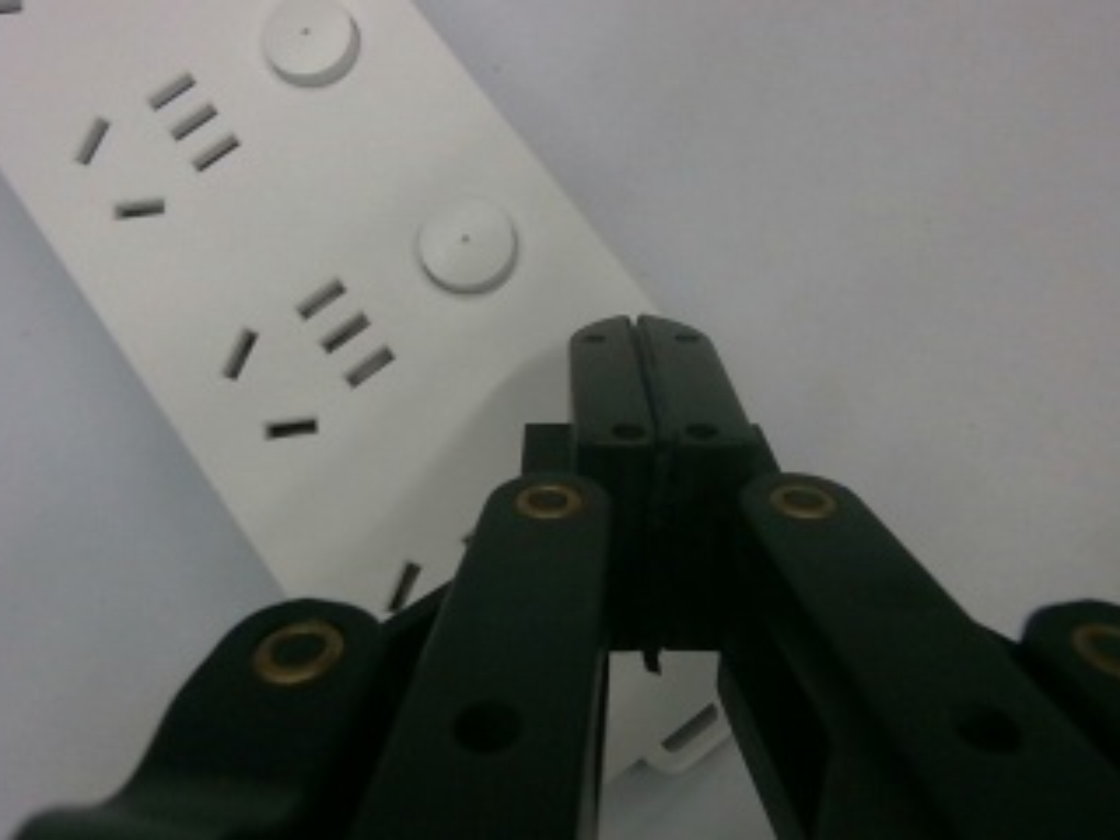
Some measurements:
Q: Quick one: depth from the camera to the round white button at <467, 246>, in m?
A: 0.11 m
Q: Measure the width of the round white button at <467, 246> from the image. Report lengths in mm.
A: 15 mm
